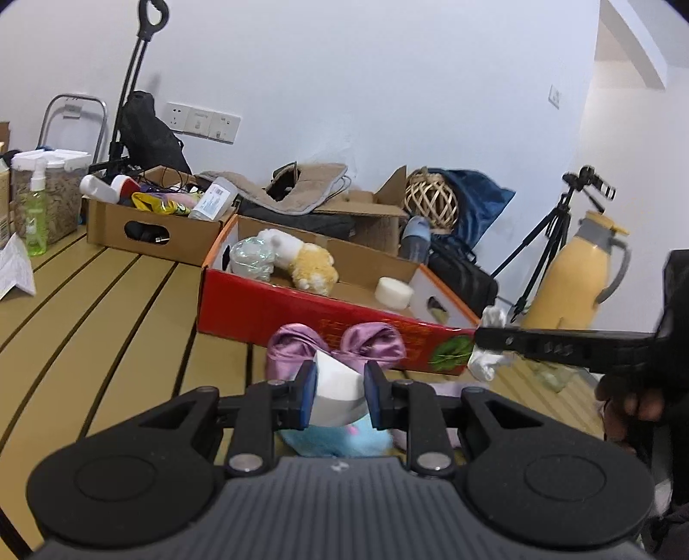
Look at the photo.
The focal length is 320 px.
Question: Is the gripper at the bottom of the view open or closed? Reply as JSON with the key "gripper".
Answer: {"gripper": "open"}

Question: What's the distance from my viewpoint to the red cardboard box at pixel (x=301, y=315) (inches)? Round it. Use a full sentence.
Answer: The photo places the red cardboard box at pixel (x=301, y=315) at a depth of 12 inches.

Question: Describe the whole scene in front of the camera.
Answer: A slatted, tan-coloured surface holds a long red box with a few items inside, including a plush toy and a white roll. Behind and around it are brown cardboard boxes, bags, bottles, a woven ball, a tripod and a yellow jug, all against a plain pale wall. Black gripper parts are in the foreground, and another dark gripper reaches in from the right.

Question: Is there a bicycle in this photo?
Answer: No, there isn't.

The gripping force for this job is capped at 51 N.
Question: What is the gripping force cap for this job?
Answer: 51 N

